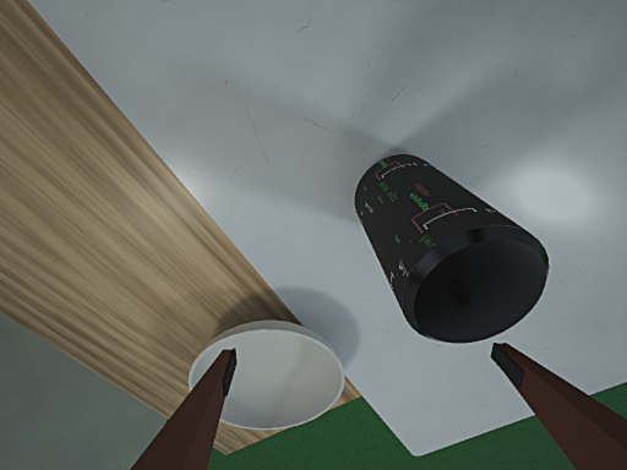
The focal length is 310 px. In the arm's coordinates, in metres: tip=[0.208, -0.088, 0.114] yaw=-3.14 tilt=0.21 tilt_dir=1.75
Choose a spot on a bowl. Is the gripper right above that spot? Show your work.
Bowl: pixel (274, 375)
Going straight down, the gripper lands at: (329, 217)
Gap right in the image ~ -0.053 m
Gap up in the image ~ -0.183 m
Image right, in the arm's axes = (cos(yaw), sin(yaw)) = (cos(-3.14), sin(-3.14)) = (-1.000, -0.002)
Image up, in the arm's axes = (-sin(yaw), cos(yaw)) = (0.002, -1.000)
Move = gap right * image right + gap up * image up = -0.053 * (-1.000, -0.002) + (-0.183) * (0.002, -1.000) = (0.053, 0.183) m
New position = tip + move = (0.208, -0.088) + (0.053, 0.183) = (0.261, 0.095) m
Distance to move = sqrt(0.053**2 + 0.183**2) = 0.191 m
Lined up (within 0.02 m)? 0.191 >= 0.02, so no
